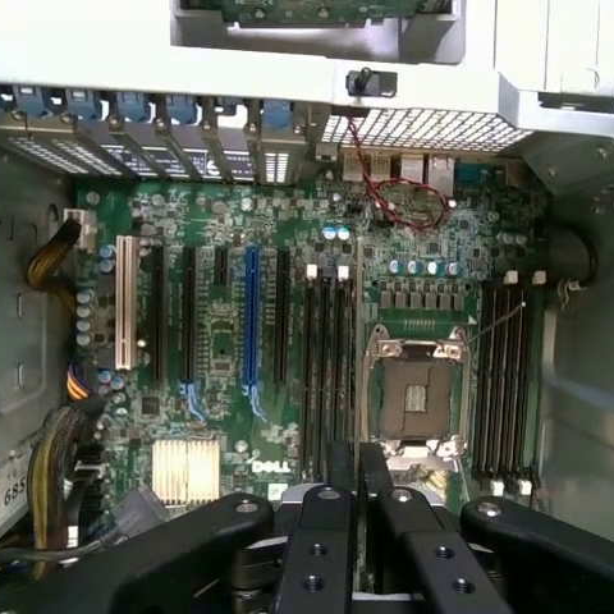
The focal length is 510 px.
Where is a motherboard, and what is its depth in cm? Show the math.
Position in the image: (260, 325)
Edges: (76, 353), (540, 331)
Apparent span = sqrt((540 - 76)**2 + (353 - 331)**2) = 465 px
Real span ~ 32.0 cm
Depth = focal length * real span / apparent span = 510 * 32.0 / 465 = 35.1 cm
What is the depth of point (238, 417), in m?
0.35
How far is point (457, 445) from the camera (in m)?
0.36
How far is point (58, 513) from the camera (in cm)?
26.8
